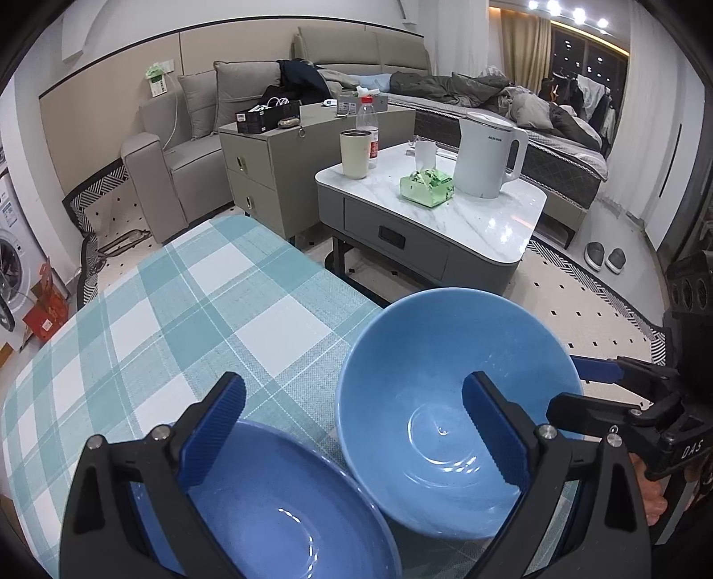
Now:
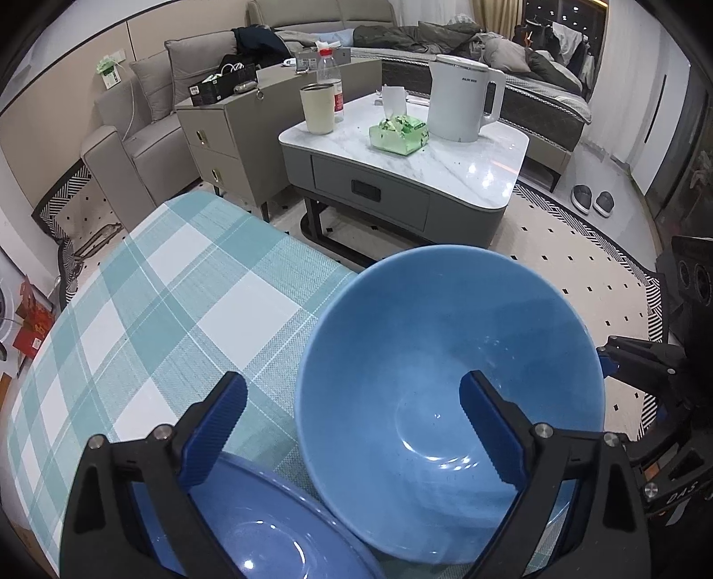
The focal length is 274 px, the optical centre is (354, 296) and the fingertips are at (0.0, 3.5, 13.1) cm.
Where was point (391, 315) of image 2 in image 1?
[412, 344]
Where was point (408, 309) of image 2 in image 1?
[430, 338]
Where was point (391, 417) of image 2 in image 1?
[405, 427]
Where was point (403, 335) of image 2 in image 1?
[423, 359]
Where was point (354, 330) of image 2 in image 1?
[380, 354]
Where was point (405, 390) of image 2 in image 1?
[419, 405]
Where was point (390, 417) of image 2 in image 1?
[404, 427]
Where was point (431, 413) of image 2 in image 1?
[439, 427]
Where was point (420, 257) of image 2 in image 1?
[441, 295]
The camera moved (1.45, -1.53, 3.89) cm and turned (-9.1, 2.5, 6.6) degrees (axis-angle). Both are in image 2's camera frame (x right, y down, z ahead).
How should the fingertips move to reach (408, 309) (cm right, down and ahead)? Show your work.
In image 1: (430, 338)
Lens distortion: small
Without the rotation = (430, 338) rotated by (9.1, -2.5, -6.6) degrees = (418, 286)
Disparity in y = 286 - 309 = -23 px
Pixels from centre = 286 - 296 = -10 px
Depth = (focal length · move down - pixels from centre · move ahead) / disparity = (274 · (-1.53) - (-10) · 3.89) / (-23) = (-419.22 - (-38.9)) / (-23) = -380.32 / (-23) = 16.5 cm
Right of the camera = (x - centre x) · depth / focal length = (408 - 354) · 16.5 / 274 = 3.3 cm
Down from the camera = (y - centre y) · depth / focal length = (309 - 296) · 16.5 / 274 = 0.8 cm
Offset = (right, down, depth) - fingertips = (3.3, 0.8, 16.5) - (0.0, 3.5, 13.1) = (3.3, -2.7, 3.4) cm
Between the fingers? no
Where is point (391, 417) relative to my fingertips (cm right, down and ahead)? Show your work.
In image 1: (405, 427)
Lens distortion: small
Without the rotation = (405, 427) rotated by (9.1, -2.5, -6.6) degrees = (401, 371)
Disparity in y = 371 - 417 = -46 px
Pixels from centre = 371 - 296 = 75 px
Depth = (focal length · move down - pixels from centre · move ahead) / disparity = (274 · (-1.53) - 75 · 3.89) / (-46) = (-419.22 - 291.75) / (-46) = -710.97 / (-46) = 15.5 cm
Right of the camera ≈ 2.2 cm
Down from the camera ≈ 7.4 cm
Offset = (right, down, depth) - fingertips = (2.2, 7.4, 15.5) - (0.0, 3.5, 13.1) = (2.2, 3.9, 2.4) cm
Between the fingers? no
